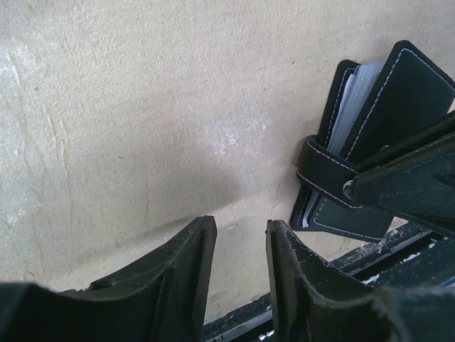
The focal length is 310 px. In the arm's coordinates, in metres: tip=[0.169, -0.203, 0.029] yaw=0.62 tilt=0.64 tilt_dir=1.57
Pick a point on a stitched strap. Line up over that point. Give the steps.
Stitched strap: at (325, 171)
Spot straight below the gripper: (225, 205)
Error right in the picture: about 0.046 m
Error up in the picture: about 0.021 m
Picture right, in the arm's axes = (cos(yaw), sin(yaw)) = (cos(0.62), sin(0.62)) = (0.814, 0.581)
Picture up, in the arm's axes = (-sin(yaw), cos(yaw)) = (-0.581, 0.814)
Move = error right * picture right + error up * picture up = 0.046 * (0.814, 0.581) + 0.021 * (-0.581, 0.814) = (0.025, 0.044) m
New position = tip + move = (0.169, -0.203) + (0.025, 0.044) = (0.194, -0.159) m
Distance to move = sqrt(0.025^2 + 0.044^2) = 0.051 m
Lined up to begin with (within 0.02 m)? 0.051 >= 0.02, so no
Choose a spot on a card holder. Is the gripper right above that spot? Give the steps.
Card holder: at (414, 89)
Spot straight below the gripper: (225, 205)
Error right in the picture: about 0.096 m
Error up in the picture: about 0.062 m
Picture right, in the arm's axes = (cos(yaw), sin(yaw)) = (cos(0.62), sin(0.62)) = (0.814, 0.581)
Picture up, in the arm's axes = (-sin(yaw), cos(yaw)) = (-0.581, 0.814)
Move = error right * picture right + error up * picture up = 0.096 * (0.814, 0.581) + 0.062 * (-0.581, 0.814) = (0.042, 0.106) m
New position = tip + move = (0.169, -0.203) + (0.042, 0.106) = (0.211, -0.097) m
Distance to move = sqrt(0.042^2 + 0.106^2) = 0.114 m
Lined up (within 0.02 m)? 0.114 >= 0.02, so no
